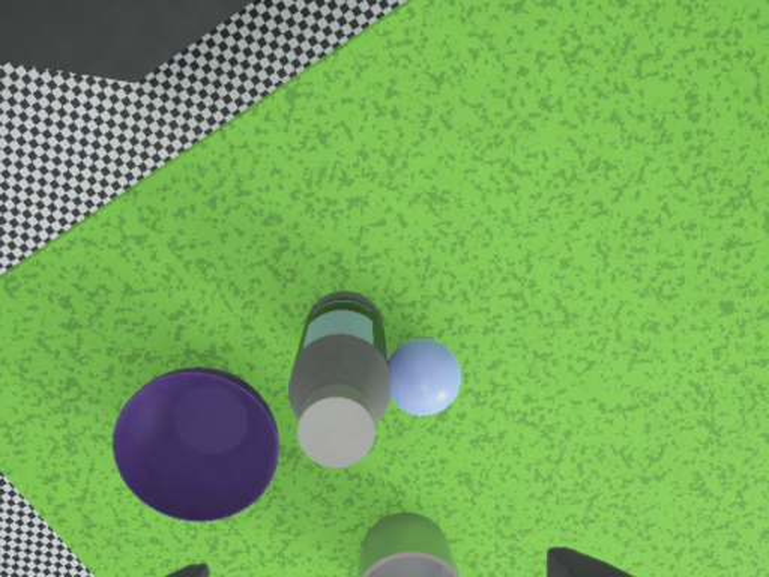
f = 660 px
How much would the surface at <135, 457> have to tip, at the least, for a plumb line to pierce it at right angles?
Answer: Approx. 67 deg
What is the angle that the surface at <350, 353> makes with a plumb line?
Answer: Approx. 20 deg
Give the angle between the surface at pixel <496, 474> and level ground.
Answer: Approx. 0 deg
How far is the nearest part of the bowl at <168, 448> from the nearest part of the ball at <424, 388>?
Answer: Approx. 63mm
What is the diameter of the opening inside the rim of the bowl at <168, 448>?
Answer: Approx. 87mm
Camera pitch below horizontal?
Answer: Approx. 76 deg
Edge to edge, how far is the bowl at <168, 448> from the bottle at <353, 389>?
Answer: Approx. 30mm
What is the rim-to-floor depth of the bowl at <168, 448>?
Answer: Approx. 36mm
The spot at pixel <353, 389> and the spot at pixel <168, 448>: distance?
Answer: Approx. 179mm
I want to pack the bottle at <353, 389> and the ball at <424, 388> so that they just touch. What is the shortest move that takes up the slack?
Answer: Approx. 5mm
